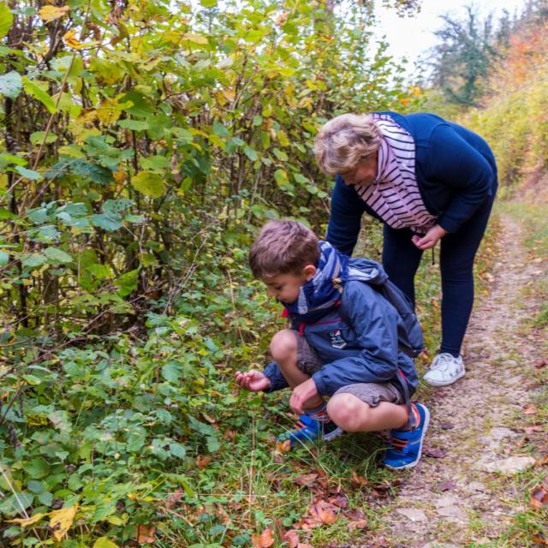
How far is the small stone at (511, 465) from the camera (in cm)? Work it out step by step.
Edge pixels: (485, 471), (535, 459)
Real size: about 21.3 cm
Apparent size = sqrt((535 - 485)^2 + (471 - 459)^2) = 51 px
Focal length: about 540 px
Depth = focal length * real size / apparent size = 540 * 21.3 / 51 = 225.5 cm
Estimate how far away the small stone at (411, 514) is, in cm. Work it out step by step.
Edge pixels: (397, 512), (427, 517)
Real size: about 11.4 cm
Apparent size = sqrt((427 - 397)^2 + (517 - 512)^2) = 30 px
Depth = focal length * real size / apparent size = 540 * 11.4 / 30 = 205.2 cm
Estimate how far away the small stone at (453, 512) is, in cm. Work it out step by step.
Edge pixels: (435, 510), (466, 511)
Real size: about 11.9 cm
Apparent size = sqrt((466 - 435)^2 + (511 - 510)^2) = 31 px
Depth = focal length * real size / apparent size = 540 * 11.9 / 31 = 207.3 cm
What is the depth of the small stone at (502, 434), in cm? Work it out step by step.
Edge pixels: (489, 433), (515, 433)
Real size: about 12.2 cm
Apparent size = 515 - 489 = 26 px
Depth = focal length * real size / apparent size = 540 * 12.2 / 26 = 253.4 cm
